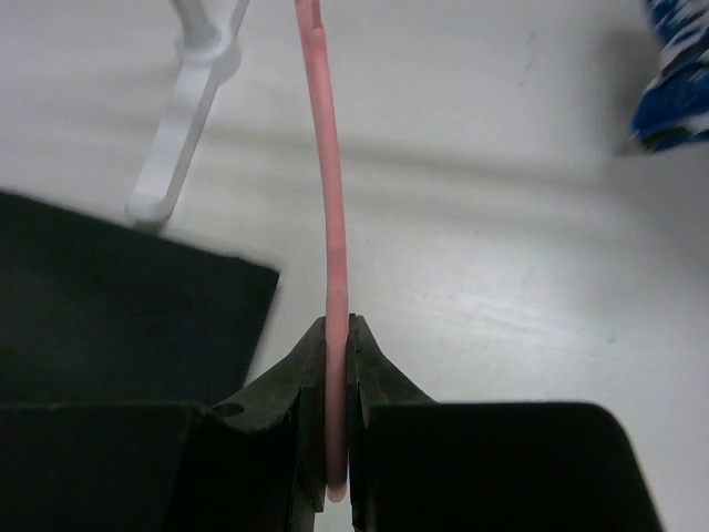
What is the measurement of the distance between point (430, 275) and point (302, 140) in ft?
0.550

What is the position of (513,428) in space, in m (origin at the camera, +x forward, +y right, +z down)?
(0.033, 0.012, 0.012)

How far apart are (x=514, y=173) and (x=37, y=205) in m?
0.388

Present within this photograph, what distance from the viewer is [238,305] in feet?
1.012

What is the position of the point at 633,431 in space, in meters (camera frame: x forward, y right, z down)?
(0.287, 0.184, 0.108)

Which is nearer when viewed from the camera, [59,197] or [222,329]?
[222,329]

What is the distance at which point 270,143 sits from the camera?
0.393 metres

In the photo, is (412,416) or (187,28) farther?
(187,28)

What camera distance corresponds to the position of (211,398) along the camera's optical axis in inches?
11.26

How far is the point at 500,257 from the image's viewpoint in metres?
0.336

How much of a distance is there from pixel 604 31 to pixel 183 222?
0.416m

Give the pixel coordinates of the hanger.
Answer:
(330, 221)

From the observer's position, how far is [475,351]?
12.41 inches

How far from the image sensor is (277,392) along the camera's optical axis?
8.2 cm

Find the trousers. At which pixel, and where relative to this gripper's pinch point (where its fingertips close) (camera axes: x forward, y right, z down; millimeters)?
[100, 310], offset (164, -179, 11)

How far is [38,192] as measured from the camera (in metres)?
0.402

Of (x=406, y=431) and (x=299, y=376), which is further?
(x=299, y=376)

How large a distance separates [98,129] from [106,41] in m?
0.112

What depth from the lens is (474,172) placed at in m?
0.363
